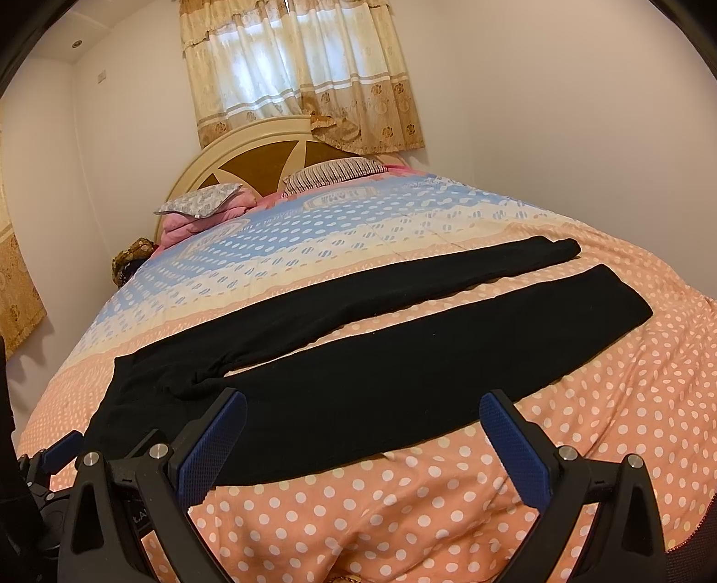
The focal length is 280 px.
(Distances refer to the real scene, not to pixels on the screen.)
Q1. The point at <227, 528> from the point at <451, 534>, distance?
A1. That's roughly 17.7 cm.

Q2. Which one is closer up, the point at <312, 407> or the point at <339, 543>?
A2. The point at <339, 543>, it seems.

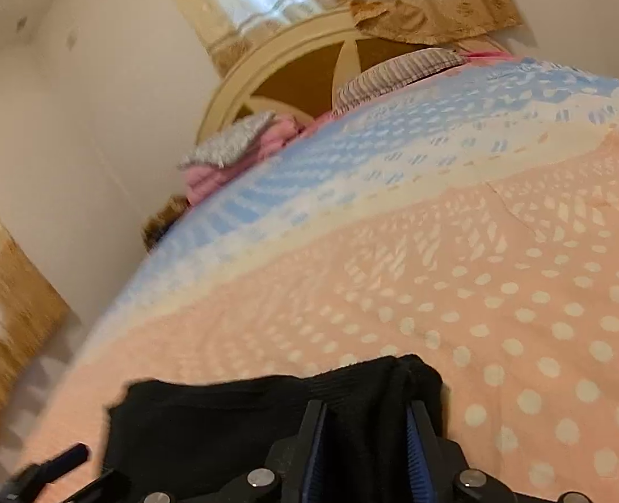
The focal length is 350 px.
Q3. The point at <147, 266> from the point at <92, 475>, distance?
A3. That's roughly 90.2 cm.

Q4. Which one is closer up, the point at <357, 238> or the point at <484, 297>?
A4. The point at <484, 297>, it seems.

